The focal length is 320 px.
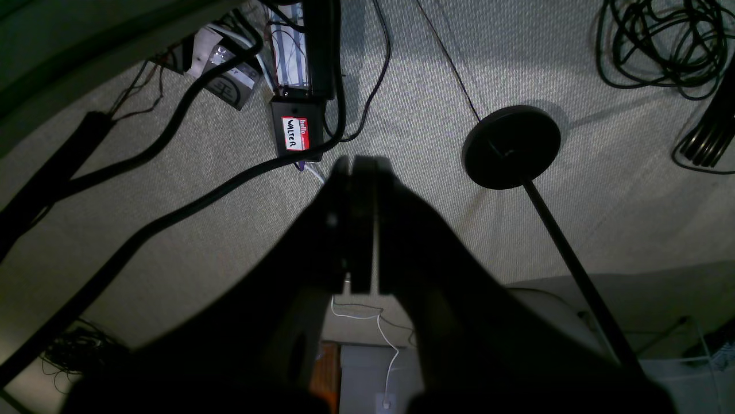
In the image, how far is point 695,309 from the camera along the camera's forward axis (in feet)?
3.611

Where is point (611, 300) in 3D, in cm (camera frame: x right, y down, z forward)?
(82.2, 31.5, 105.8)

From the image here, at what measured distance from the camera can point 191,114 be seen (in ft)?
1.953

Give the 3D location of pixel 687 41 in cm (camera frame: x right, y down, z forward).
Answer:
(54.7, -28.4, 52.7)

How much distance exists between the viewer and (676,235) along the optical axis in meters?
0.842

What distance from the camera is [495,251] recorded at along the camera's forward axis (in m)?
0.881

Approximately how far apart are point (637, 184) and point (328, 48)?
2.461 ft

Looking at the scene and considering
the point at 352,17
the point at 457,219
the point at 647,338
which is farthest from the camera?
the point at 647,338

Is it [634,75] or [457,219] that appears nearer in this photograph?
[634,75]

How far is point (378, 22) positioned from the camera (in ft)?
1.653

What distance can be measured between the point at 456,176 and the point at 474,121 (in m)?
0.133

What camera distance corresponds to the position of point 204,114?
595 mm

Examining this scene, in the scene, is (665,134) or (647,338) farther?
(647,338)

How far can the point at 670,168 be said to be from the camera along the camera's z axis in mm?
691

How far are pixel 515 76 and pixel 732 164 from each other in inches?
22.58

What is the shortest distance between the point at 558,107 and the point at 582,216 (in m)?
0.338

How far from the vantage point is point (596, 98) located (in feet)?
1.936

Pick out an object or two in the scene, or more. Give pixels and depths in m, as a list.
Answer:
- labelled box (296, 134): 0.566 m
